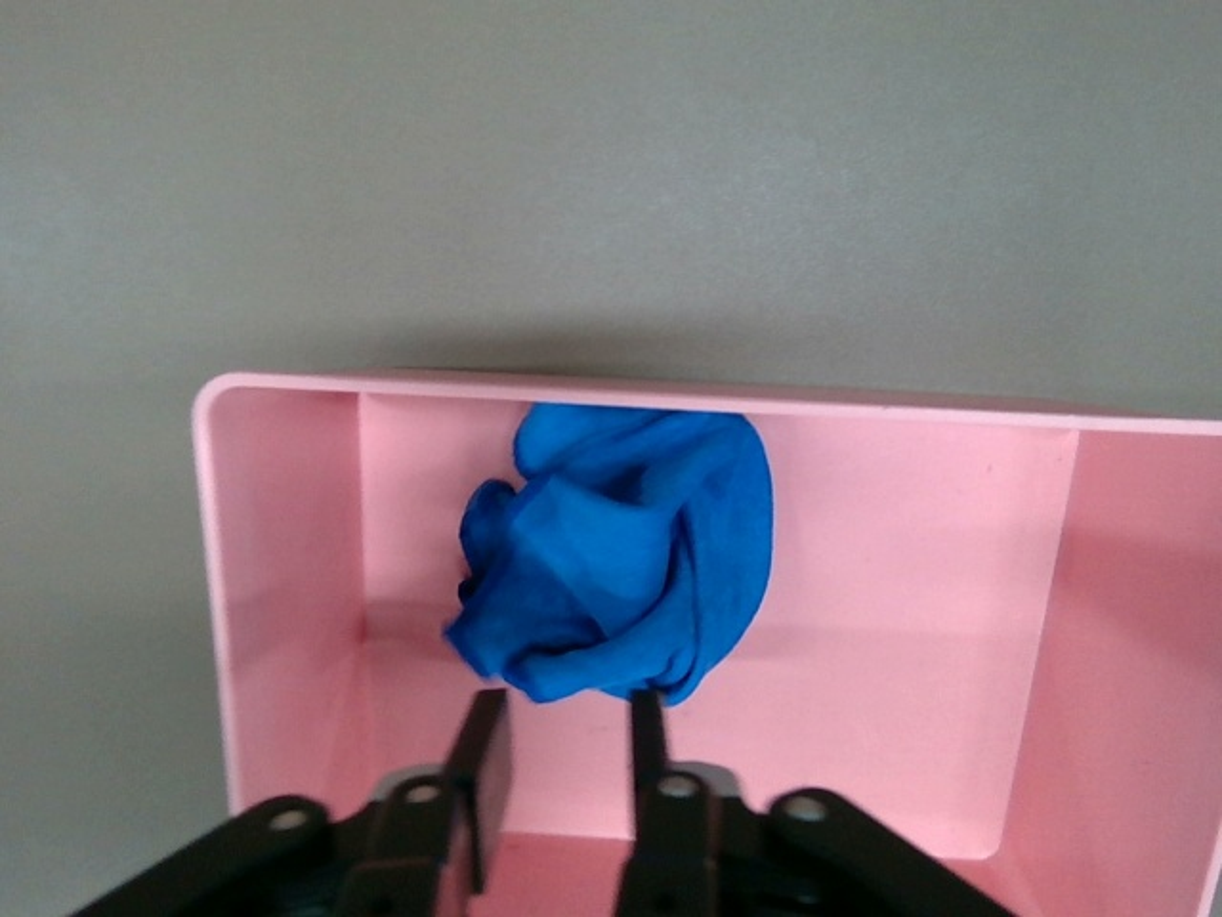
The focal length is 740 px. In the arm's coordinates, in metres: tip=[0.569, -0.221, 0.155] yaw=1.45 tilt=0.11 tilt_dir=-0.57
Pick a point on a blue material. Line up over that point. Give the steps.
Blue material: at (617, 581)
Where the gripper would land: (599, 549)
Offset right in the picture ≈ 0.008 m
Offset up in the picture ≈ -0.013 m
Picture right, in the arm's axes = (cos(yaw), sin(yaw)) = (cos(1.45), sin(1.45)) = (0.121, 0.993)
Picture up, in the arm's axes = (-sin(yaw), cos(yaw)) = (-0.993, 0.121)
Move = offset right × picture right + offset up × picture up = 0.008 × (0.121, 0.993) + (-0.013) × (-0.993, 0.121) = (0.014, 0.006) m
Goal = tip + move = (0.569, -0.221) + (0.014, 0.006) = (0.583, -0.215) m
Distance to move = √(0.014² + 0.006²) = 0.015 m
Lined up before moving (within 0.02 m)? 0.015 < 0.02, so yes
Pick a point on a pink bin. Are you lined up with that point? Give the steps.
Pink bin: at (978, 654)
Where the gripper would land: (599, 549)
Offset right in the picture ≈ 0.168 m
Offset up in the picture ≈ -0.064 m
Picture right, in the arm's axes = (cos(yaw), sin(yaw)) = (cos(1.45), sin(1.45)) = (0.121, 0.993)
Picture up, in the arm's axes = (-sin(yaw), cos(yaw)) = (-0.993, 0.121)
Move = offset right × picture right + offset up × picture up = 0.168 × (0.121, 0.993) + (-0.064) × (-0.993, 0.121) = (0.084, 0.159) m
Goal = tip + move = (0.569, -0.221) + (0.084, 0.159) = (0.653, -0.062) m
Distance to move = √(0.084² + 0.159²) = 0.180 m
Lined up (within 0.02 m)? 0.180 ≥ 0.02, so no
